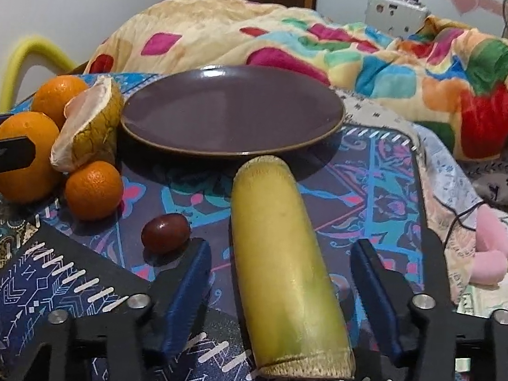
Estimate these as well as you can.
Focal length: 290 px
Taking x to grow rightward, would the offset dx = x_centre - x_object for the patterned cloth at (x=485, y=91) be positive or negative?
Negative.
Would the patterned cloth at (x=485, y=91) be on the left or right hand side of a person facing the camera head-on?
Left.
